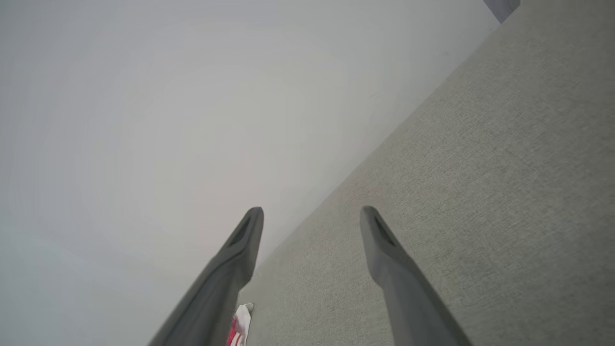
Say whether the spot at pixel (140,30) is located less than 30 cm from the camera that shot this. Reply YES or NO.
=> NO.
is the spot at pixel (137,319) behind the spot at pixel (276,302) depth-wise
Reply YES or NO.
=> YES.
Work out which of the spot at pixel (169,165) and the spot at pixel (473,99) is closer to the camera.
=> The nearer one is the spot at pixel (473,99).
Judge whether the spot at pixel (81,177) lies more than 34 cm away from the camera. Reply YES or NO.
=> YES.
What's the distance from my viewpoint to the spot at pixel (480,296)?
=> About 16.2 cm.
